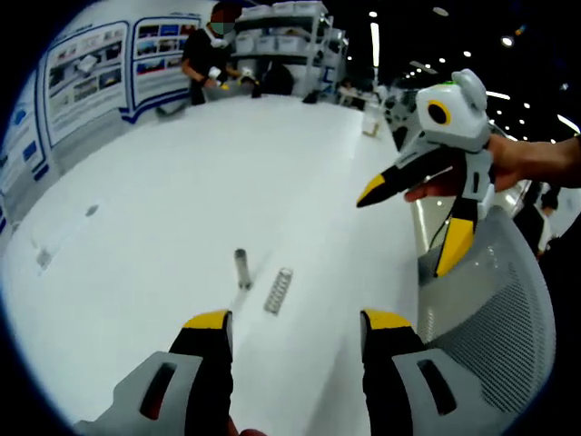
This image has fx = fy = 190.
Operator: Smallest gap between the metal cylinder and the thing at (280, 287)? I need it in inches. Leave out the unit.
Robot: 0.8
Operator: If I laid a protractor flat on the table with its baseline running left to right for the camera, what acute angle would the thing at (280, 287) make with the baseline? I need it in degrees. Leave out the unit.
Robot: 69
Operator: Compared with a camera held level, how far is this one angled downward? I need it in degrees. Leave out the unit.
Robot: 42
